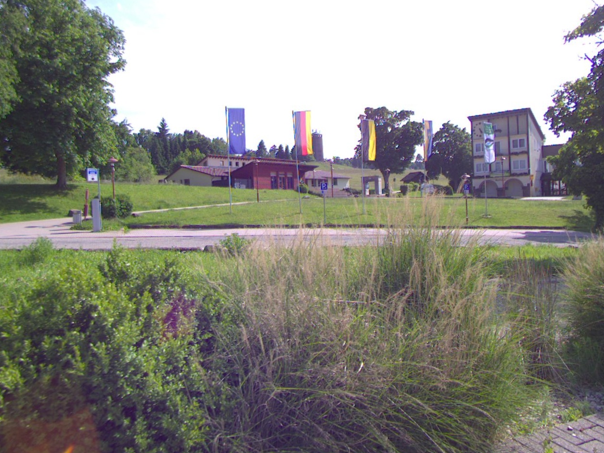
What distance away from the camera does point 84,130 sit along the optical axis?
107 ft

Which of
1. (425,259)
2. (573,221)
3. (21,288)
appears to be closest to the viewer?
(425,259)

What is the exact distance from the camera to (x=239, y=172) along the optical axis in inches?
3015

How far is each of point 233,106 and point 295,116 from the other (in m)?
4.49

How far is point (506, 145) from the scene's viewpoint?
7197cm

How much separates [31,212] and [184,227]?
11.1 metres

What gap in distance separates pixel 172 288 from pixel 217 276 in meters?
0.81

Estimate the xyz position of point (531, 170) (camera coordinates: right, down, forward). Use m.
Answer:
(34.91, -8.25, 74.08)

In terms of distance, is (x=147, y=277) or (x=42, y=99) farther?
(x=42, y=99)

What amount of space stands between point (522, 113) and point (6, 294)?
2989 inches

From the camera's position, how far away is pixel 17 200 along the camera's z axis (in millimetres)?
30000

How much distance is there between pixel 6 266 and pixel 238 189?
154 ft

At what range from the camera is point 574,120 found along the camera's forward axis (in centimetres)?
1495

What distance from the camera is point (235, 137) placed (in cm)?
3233

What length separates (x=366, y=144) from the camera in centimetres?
3598

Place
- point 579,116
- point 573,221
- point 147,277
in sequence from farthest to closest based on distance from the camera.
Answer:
point 573,221 → point 579,116 → point 147,277

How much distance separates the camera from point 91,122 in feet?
108

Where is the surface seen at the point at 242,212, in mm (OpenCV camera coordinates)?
(-4134, -950, 32411)

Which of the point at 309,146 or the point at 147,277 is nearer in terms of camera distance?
the point at 147,277

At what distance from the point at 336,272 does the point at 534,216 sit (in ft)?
125

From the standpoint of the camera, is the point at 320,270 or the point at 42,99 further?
the point at 42,99

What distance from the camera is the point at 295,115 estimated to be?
33586mm

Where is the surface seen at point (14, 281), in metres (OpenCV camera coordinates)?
(-4.31, 0.80, 6.95)
